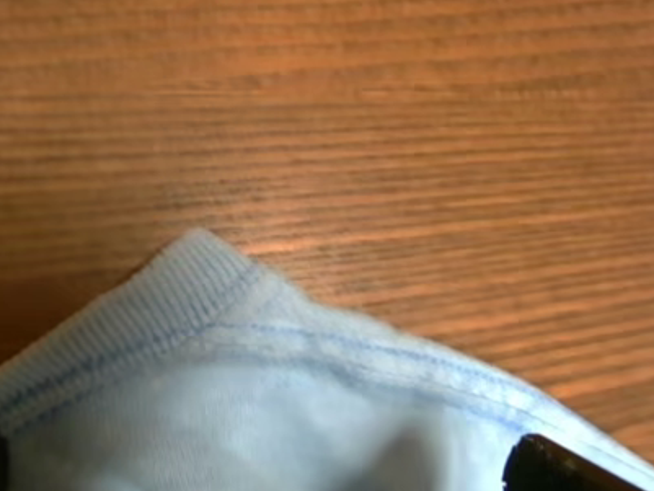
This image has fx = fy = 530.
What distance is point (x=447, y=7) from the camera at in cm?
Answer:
14.7
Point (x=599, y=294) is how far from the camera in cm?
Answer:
14.7
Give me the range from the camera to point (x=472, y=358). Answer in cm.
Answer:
13.0
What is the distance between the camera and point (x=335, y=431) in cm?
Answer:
11.3
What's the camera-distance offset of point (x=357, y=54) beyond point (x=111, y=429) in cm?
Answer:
3.7
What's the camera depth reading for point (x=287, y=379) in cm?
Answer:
11.0
